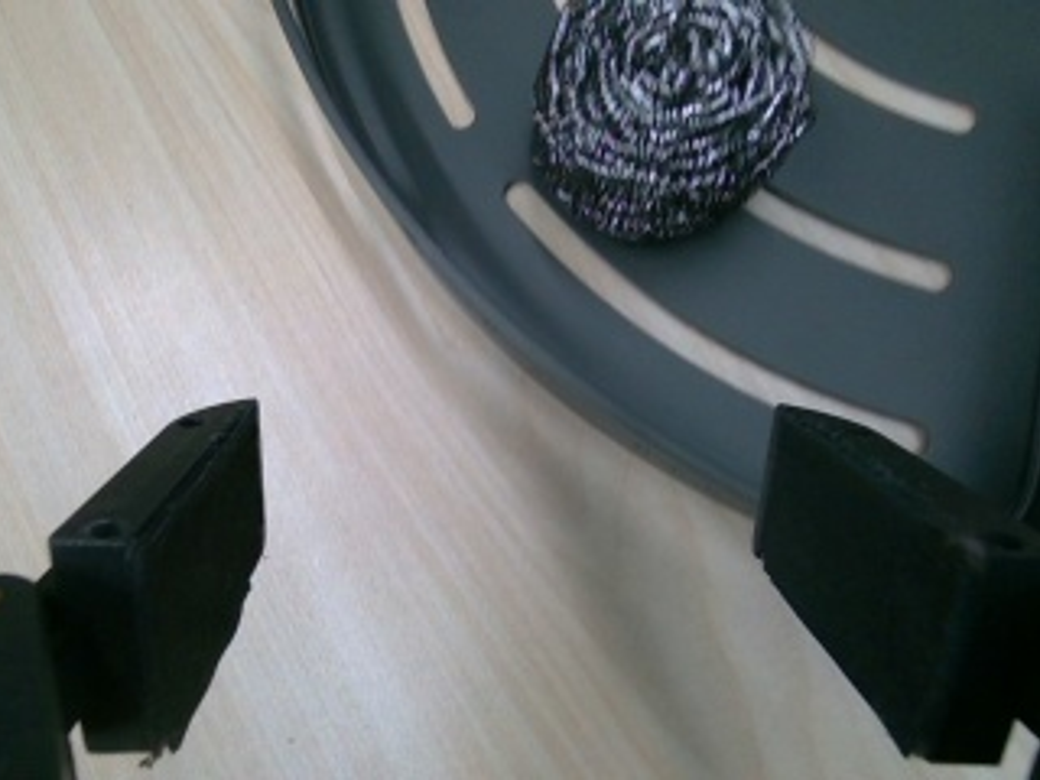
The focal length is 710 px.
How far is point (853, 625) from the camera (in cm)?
7.9
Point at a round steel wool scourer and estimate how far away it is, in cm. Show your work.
Pixel: (667, 89)
Endpoints: (534, 120), (810, 120)
Apparent size = 810 - 534 = 276 px
True size ≈ 5.7 cm
Distance = focal length × true size / apparent size = 710 × 5.7 / 276 = 14.7 cm
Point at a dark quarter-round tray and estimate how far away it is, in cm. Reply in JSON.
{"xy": [931, 352], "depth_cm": 16.6}
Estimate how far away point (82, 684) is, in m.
0.067
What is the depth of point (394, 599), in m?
0.179
